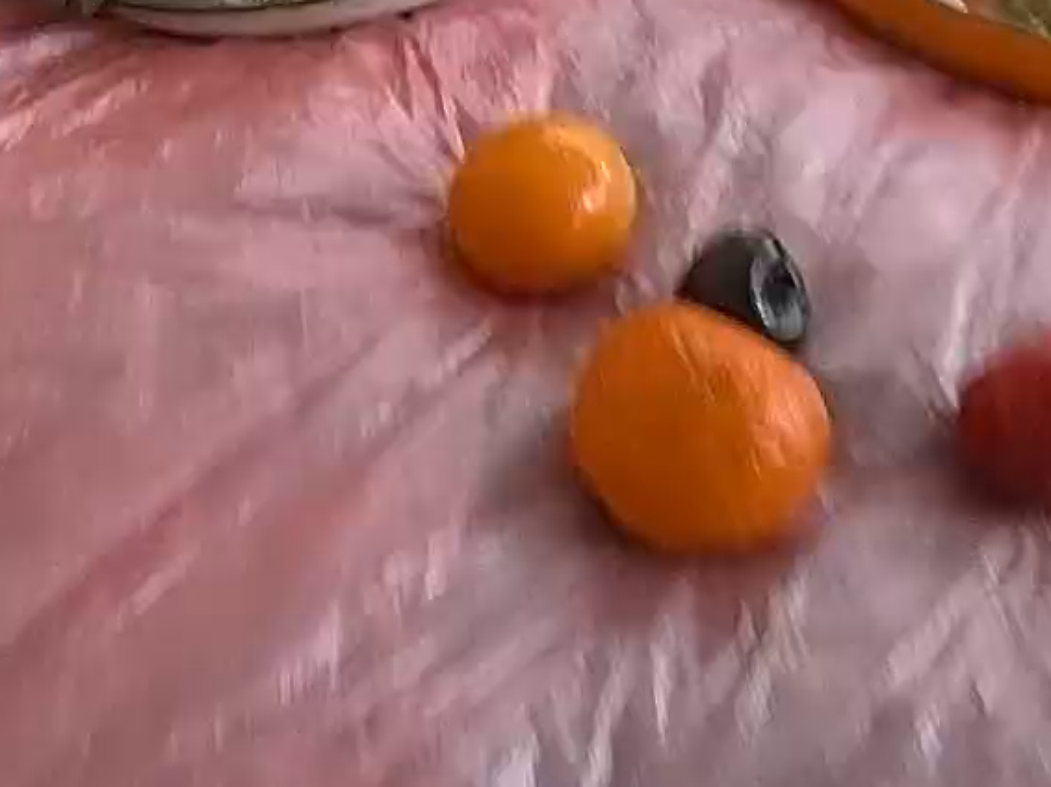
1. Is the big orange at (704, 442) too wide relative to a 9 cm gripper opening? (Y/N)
N
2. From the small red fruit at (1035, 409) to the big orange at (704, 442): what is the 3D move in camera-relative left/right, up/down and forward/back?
6.1 cm to the left, 0.8 cm down, 1.3 cm back
